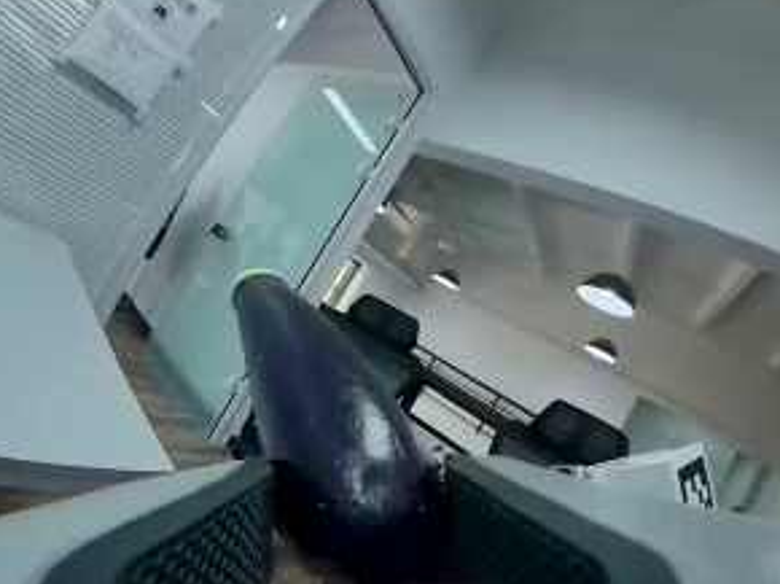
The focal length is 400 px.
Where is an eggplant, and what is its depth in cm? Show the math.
Position in the image: (326, 410)
Endpoints: (262, 447), (403, 409)
Span in the image = √((403 − 262)² + (447 − 409)²) = 146 px
True span ≈ 3.3 cm
Distance = focal length × true span ÷ span in the image = 400 × 3.3 ÷ 146 = 9.0 cm
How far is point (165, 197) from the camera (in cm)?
144.1
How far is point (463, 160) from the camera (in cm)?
234.4
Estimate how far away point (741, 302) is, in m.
4.565
